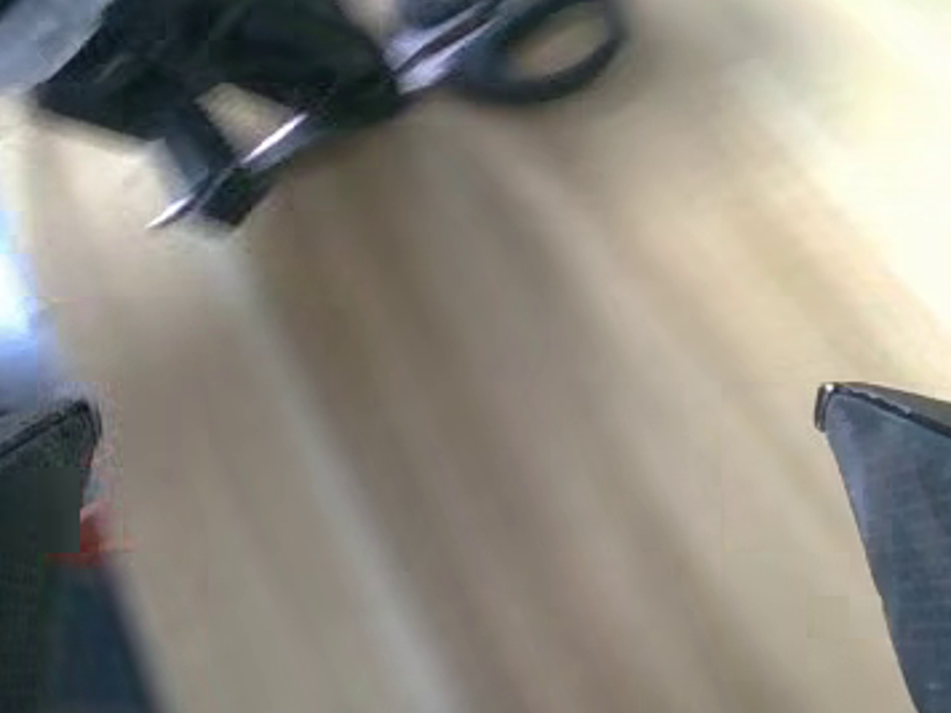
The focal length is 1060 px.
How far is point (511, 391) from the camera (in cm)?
23.2
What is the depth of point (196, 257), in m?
0.262
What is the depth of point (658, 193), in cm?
24.8
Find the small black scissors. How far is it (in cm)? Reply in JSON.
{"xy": [466, 38], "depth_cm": 27.6}
